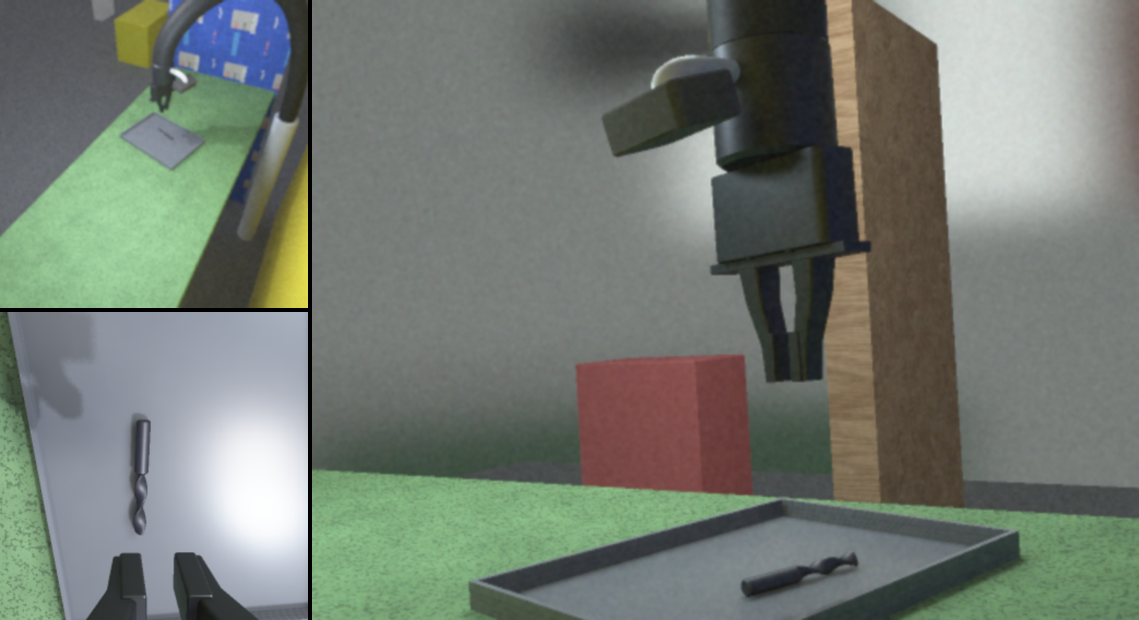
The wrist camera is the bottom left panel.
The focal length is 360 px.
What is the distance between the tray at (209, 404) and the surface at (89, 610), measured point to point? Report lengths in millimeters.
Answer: Somewhere around 179 mm.
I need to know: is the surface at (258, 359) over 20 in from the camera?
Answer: no
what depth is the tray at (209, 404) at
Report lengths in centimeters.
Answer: Depth: 24.0 cm.
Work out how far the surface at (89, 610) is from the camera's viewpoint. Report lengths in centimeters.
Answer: It's roughly 27.6 cm from the lens.
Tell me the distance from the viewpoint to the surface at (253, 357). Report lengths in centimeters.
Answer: Close to 23.4 cm.
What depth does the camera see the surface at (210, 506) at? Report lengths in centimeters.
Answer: Somewhere near 25.9 cm.
